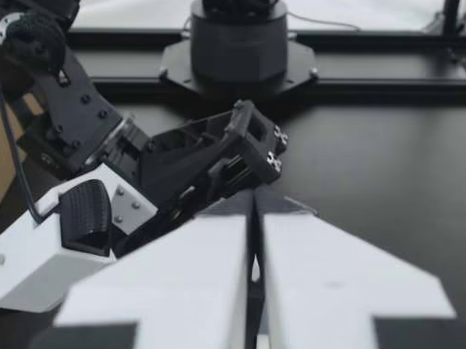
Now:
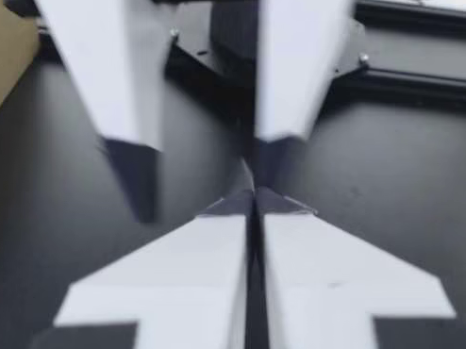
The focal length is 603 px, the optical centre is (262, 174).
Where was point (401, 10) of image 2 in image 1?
[342, 36]
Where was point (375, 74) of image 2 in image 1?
[325, 82]
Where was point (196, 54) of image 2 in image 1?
[183, 82]
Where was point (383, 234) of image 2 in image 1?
[338, 188]
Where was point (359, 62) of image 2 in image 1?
[310, 74]
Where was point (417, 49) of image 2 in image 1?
[358, 63]
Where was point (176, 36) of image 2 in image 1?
[165, 71]
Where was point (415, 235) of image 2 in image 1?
[362, 187]
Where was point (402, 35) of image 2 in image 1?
[345, 54]
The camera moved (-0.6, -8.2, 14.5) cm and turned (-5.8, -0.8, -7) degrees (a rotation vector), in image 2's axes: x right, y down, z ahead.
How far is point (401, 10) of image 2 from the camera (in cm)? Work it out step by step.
Match in image 1: (342, 36)
Lens distortion: small
With the camera's turn undone = (342, 36) rotated by (5.8, 0.8, 7) degrees = (373, -18)
Shift in x = 373 − 401 = -28 px
Pixels from centre = 373 − 262 = 111 px
Depth = (focal length × move right − pixels from centre × move ahead) / shift = (603 × (-0.6) − 111 × 14.5) / (-28) = (-361.8 − 1609.5) / (-28) = -1971.3 / (-28) = 70.4 cm
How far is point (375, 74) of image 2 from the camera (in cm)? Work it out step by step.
Match in image 1: (325, 82)
Lens distortion: small
With the camera's turn undone = (325, 82) rotated by (5.8, 0.8, 7) degrees = (350, 27)
Shift in y = 27 − 74 = -47 px
Pixels from centre = 27 − 174 = -147 px
Depth = (focal length × move down − pixels from centre × move ahead) / shift = (603 × (-8.2) − (-147) × 14.5) / (-47) = (-4944.6 − (-2131.5)) / (-47) = -2813.1 / (-47) = 59.9 cm
